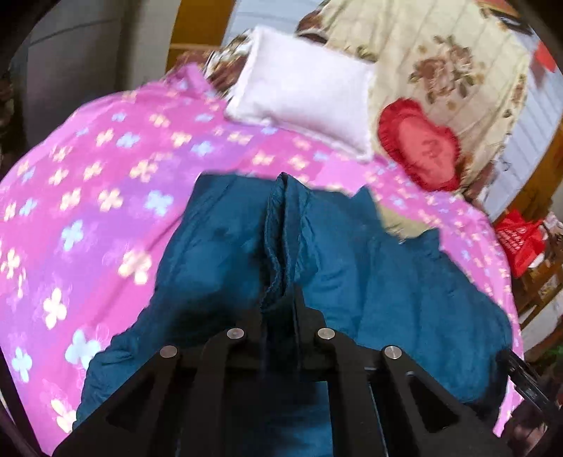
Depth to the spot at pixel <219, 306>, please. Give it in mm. 140 mm, roughly.
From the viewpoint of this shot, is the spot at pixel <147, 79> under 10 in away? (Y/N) N
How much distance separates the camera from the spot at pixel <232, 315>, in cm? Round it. It's roughly 14 cm from the lens.
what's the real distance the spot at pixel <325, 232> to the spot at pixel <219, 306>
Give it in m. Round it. About 0.10 m, straight-line.
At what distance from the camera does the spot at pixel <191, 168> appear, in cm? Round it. Estimated at 29 cm.
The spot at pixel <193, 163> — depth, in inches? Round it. 12 in.
